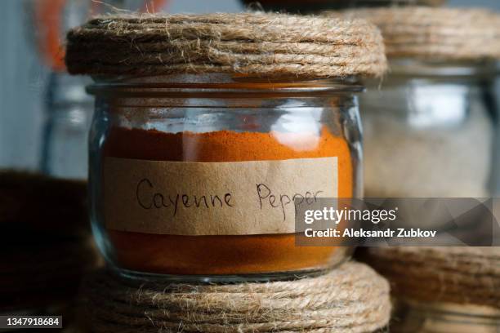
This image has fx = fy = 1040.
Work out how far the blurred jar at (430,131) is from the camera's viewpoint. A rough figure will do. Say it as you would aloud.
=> forty centimetres
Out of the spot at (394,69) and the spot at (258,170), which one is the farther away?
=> the spot at (394,69)
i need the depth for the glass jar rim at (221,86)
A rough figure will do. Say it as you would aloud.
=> thirty centimetres
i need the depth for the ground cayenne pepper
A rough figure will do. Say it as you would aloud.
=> thirty centimetres
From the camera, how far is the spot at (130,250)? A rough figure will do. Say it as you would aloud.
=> thirty-one centimetres
